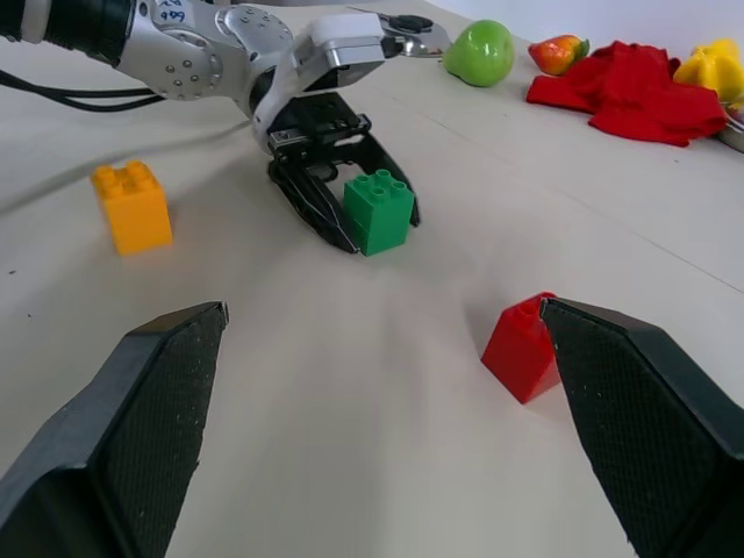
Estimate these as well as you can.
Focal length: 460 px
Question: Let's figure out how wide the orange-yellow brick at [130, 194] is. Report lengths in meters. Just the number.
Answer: 0.03

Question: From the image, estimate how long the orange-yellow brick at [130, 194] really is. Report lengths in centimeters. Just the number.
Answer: 5

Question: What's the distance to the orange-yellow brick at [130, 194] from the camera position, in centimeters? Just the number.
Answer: 25

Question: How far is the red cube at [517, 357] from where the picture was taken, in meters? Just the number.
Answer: 0.22

